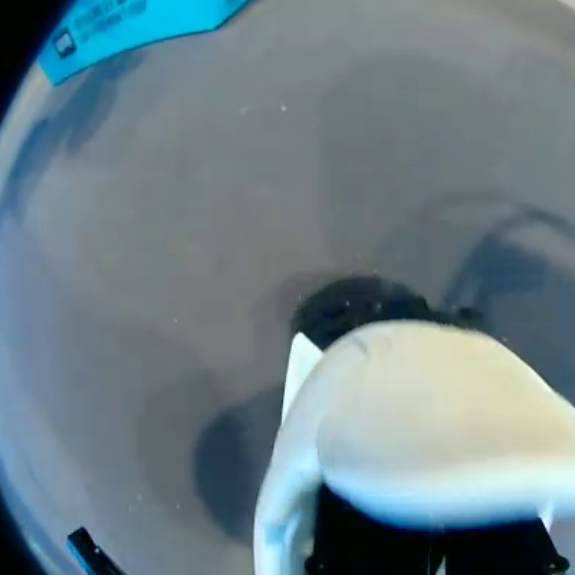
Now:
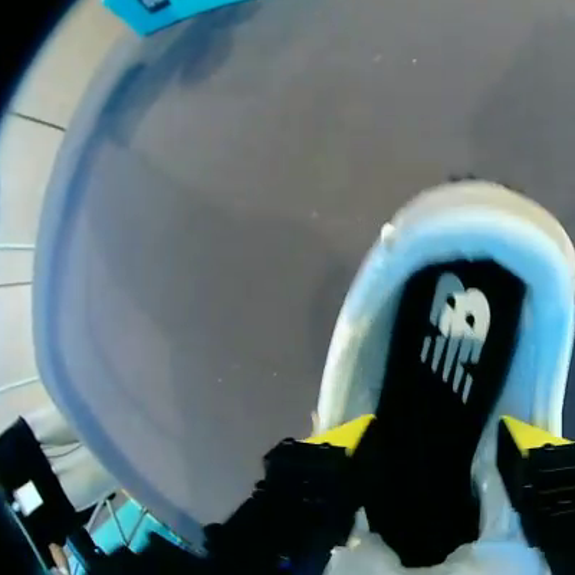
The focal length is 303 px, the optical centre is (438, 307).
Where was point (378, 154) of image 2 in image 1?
[239, 227]
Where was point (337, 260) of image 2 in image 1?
[210, 366]
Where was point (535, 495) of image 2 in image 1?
on the gripper
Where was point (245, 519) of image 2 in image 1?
on the gripper
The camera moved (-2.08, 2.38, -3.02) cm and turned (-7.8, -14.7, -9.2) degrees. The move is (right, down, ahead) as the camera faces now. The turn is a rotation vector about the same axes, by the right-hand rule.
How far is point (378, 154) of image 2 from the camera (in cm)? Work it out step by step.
Same point in image 1: (239, 227)
Lens distortion: too large to triangulate
Depth ≈ 17.1 cm
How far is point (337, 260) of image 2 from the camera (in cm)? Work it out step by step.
Same point in image 1: (210, 366)
Lens distortion: too large to triangulate
Depth ≈ 17.7 cm
